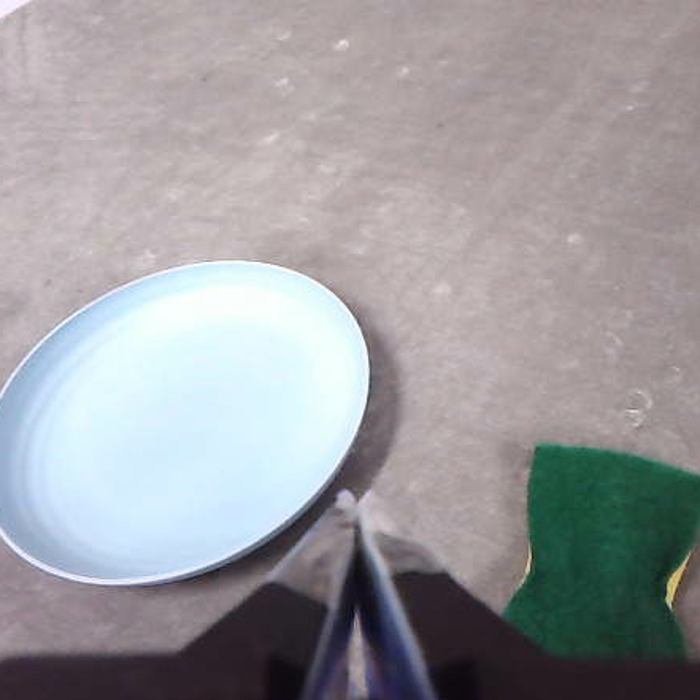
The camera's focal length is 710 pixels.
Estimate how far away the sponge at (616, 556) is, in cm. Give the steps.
Real size ≈ 5.6 cm
Endpoints: (531, 545), (683, 566)
Apparent size = √((683 - 531)² + (566 - 545)²) = 153 px
Distance from the camera = focal length × real size / apparent size = 710 × 5.6 / 153 = 26.0 cm
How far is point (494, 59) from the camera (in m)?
0.563
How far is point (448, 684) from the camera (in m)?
0.068
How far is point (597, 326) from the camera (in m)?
0.377
